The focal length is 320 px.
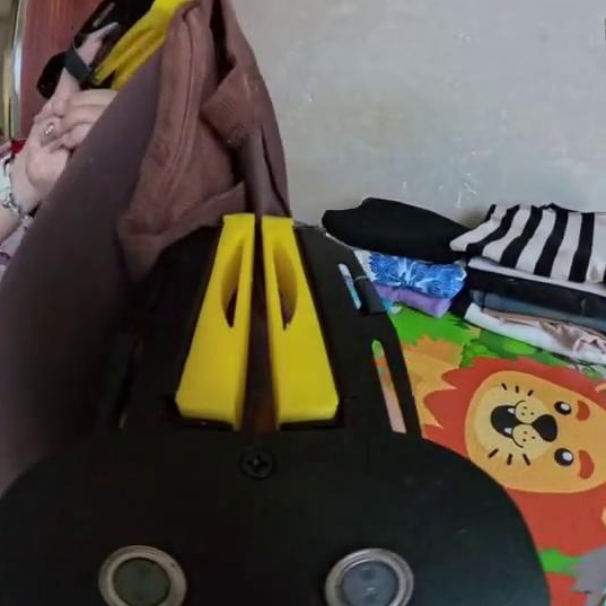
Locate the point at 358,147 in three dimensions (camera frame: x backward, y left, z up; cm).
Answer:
(-116.9, -23.8, 61.1)

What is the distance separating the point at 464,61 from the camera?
2.642 ft

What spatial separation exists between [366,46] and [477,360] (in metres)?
1.131

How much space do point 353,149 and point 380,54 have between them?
39.5cm

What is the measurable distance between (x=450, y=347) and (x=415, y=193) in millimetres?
693

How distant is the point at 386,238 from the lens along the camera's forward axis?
2.801 ft

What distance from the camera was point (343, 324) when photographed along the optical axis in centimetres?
8.1

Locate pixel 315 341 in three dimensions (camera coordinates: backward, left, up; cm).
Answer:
(-7.8, -0.3, -0.9)

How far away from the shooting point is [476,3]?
26.33 inches

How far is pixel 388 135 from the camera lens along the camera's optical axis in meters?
1.084

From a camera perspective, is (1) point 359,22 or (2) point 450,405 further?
(1) point 359,22

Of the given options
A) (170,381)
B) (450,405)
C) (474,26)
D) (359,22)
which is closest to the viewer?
(170,381)

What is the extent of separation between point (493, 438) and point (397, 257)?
0.510 meters

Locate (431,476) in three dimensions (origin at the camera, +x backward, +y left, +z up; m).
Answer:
(-0.054, -0.024, -0.033)

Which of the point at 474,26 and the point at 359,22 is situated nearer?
the point at 474,26

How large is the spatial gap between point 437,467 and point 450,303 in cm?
79.6

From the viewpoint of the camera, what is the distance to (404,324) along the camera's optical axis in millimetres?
753

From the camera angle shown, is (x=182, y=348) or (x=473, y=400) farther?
(x=473, y=400)

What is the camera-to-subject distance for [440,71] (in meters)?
0.866

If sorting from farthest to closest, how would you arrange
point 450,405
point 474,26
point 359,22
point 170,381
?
point 359,22 > point 474,26 > point 450,405 > point 170,381

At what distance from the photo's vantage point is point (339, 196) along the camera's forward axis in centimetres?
130.7

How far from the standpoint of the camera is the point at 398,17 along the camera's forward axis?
0.824 m

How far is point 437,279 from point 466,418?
36.4 centimetres
